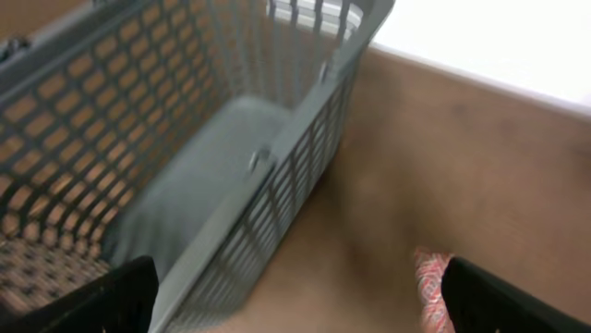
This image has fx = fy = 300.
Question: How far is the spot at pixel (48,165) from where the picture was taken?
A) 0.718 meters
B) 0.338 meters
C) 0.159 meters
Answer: B

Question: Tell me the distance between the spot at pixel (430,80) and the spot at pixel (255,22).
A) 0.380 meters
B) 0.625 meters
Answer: A

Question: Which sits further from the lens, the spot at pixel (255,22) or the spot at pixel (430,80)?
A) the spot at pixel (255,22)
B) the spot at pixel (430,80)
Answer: B

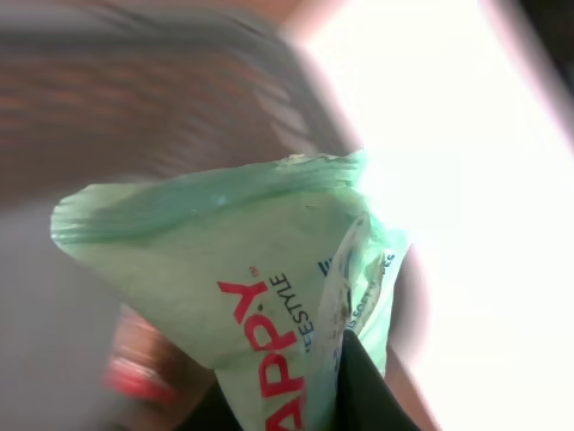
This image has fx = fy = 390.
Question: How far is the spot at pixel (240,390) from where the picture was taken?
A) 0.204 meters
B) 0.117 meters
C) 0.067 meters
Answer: C

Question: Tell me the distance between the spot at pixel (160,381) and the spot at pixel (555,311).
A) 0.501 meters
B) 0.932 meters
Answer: A

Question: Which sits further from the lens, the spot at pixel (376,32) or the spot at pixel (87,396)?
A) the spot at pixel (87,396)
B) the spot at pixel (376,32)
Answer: B

